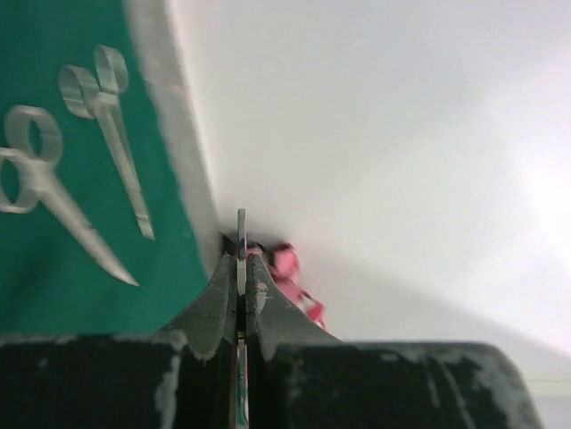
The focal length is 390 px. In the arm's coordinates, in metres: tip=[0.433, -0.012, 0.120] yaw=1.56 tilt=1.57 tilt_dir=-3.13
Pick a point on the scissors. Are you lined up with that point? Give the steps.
Scissors: at (43, 188)
Where the gripper would land if it went straight down: (12, 283)
Error right in the image ≈ -0.009 m (as if seen from straight overhead; perspective puts the point's pixel right of the landing spot)
Error up in the image ≈ 0.046 m
Image right, in the arm's axes = (cos(yaw), sin(yaw)) = (cos(1.56), sin(1.56)) = (0.011, 1.000)
Image up, in the arm's axes = (-sin(yaw), cos(yaw)) = (-1.000, 0.011)
Move = error right * image right + error up * image up = -0.009 * (0.011, 1.000) + 0.046 * (-1.000, 0.011) = (-0.046, -0.008) m
Target = tip + move = (0.433, -0.012) + (-0.046, -0.008) = (0.387, -0.020) m
Length of the move = sqrt((-0.046)^2 + (-0.008)^2) = 0.047 m
Lined up (within 0.02 m)? 0.047 >= 0.02, so no
